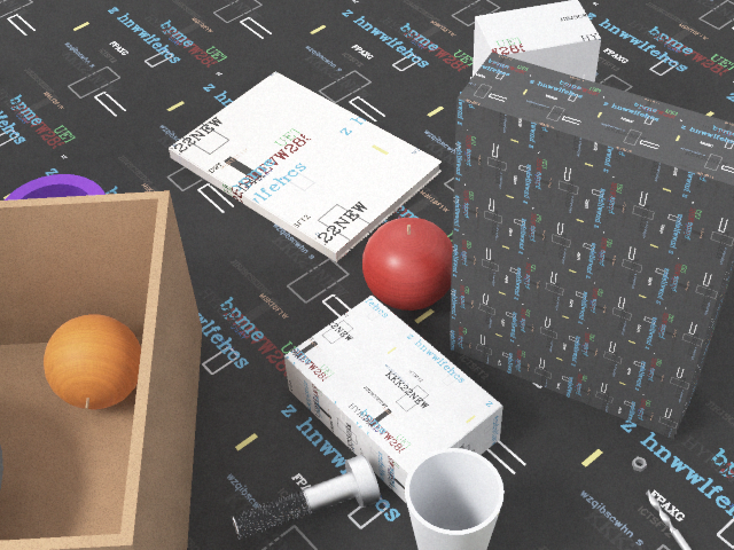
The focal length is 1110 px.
Operator: Compute the depth of the spot at x=248, y=375 in camera coordinates.
Robot: 0.947 m
Operator: I need to know which is nearer the camera, the box @ x=390, y=392 or the spot at x=586, y=4.
Robot: The box @ x=390, y=392
Operator: Give me the depth of the bolt @ x=314, y=499.
Robot: 0.835 m
Operator: Estimate the true distance between the spot at x=563, y=44 and the box @ x=390, y=392.
Robot: 0.342 m
Operator: Is it more than 0.5 m from the camera to the spot at x=384, y=179? True or false?
Robot: True
Operator: At what distance from the camera does the spot at x=413, y=273 appear?
Robot: 0.934 m
